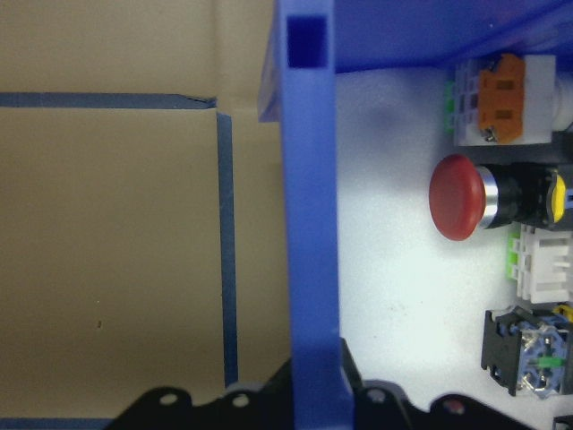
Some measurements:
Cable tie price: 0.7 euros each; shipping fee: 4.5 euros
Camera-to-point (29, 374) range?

I'd say 30.6 cm.

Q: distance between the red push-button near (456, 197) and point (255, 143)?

Close to 13.6 cm.

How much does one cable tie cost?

0.7 euros

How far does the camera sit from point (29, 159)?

About 28.2 cm from the camera.

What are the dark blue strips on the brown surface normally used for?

Tape like this is normally used for marking out areas or sticking things down.

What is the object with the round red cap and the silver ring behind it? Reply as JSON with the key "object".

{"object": "push-button"}

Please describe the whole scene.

A blue plastic bin with a pale bottom sits on the right, holding several electrical-looking parts. To the left is a plain brown surface marked with strips of dark blue tape. Part of a dark gripper can be seen at the bottom edge.

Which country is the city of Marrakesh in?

Morocco

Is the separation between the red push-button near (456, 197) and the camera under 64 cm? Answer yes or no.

Yes.

